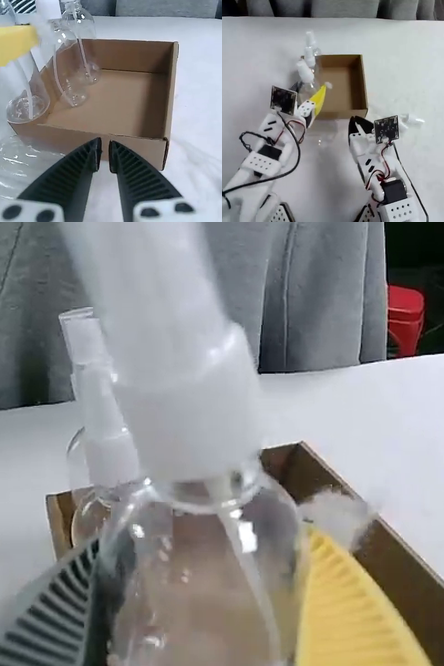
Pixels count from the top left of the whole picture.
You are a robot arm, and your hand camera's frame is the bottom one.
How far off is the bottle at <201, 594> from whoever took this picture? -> Roughly 9.3 centimetres
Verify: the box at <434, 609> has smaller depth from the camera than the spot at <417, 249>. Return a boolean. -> True
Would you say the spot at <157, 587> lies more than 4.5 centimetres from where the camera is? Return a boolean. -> True
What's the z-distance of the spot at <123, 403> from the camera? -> Roughly 8.5 centimetres
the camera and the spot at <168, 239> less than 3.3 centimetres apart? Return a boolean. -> False
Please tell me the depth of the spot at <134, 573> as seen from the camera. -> Roughly 9.6 centimetres
